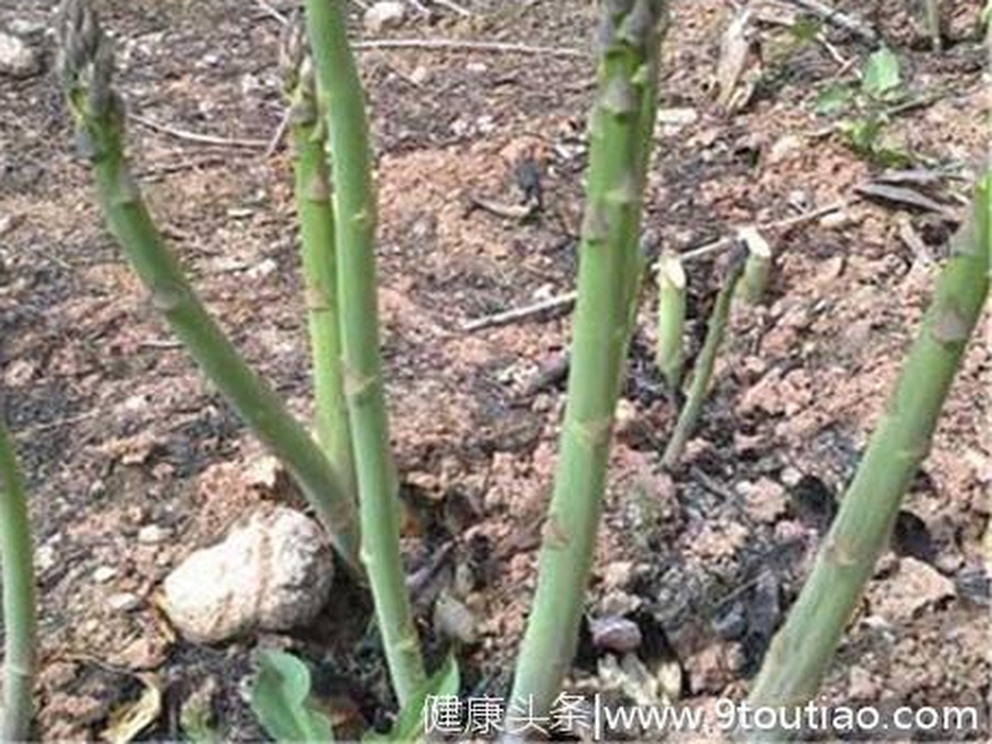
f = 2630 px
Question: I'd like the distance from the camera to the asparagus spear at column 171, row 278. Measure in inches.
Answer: The depth is 32.5 in.

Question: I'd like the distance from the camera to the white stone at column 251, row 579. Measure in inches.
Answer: The depth is 38.4 in.

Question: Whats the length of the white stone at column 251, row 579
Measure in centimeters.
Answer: Around 6.5 cm long.

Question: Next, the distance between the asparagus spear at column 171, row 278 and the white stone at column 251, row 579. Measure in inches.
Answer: I get 7.5 in.

